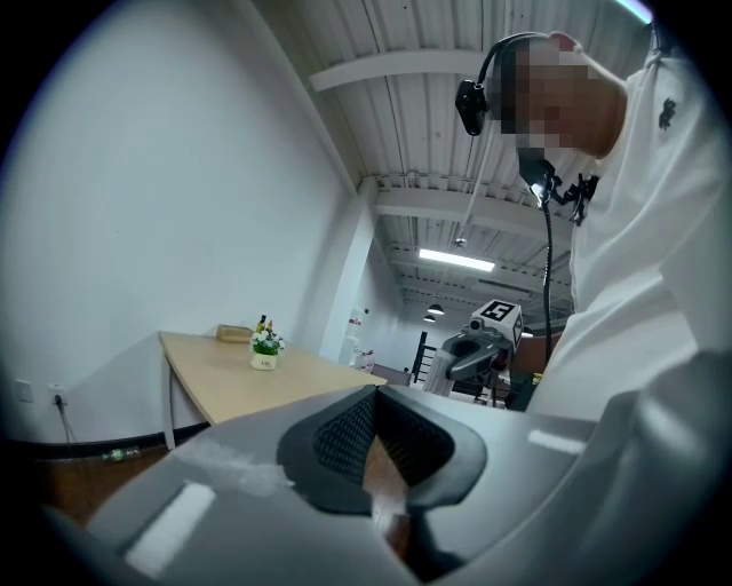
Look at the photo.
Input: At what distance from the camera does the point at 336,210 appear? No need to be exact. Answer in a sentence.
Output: The camera sees the point at 336,210 at a depth of 183 cm.
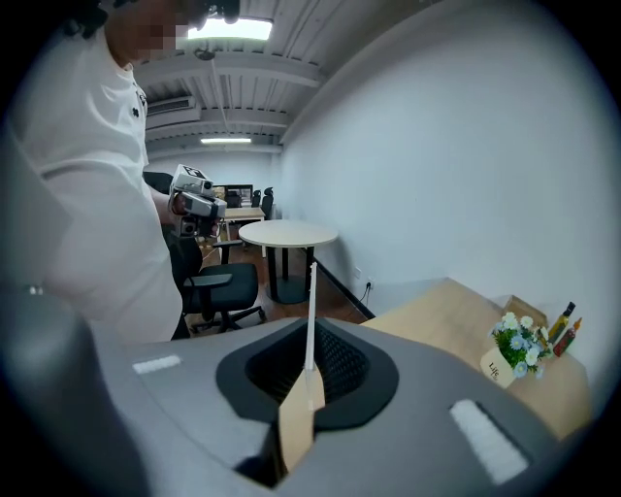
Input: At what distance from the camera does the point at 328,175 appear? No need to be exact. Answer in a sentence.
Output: The camera sees the point at 328,175 at a depth of 182 cm.
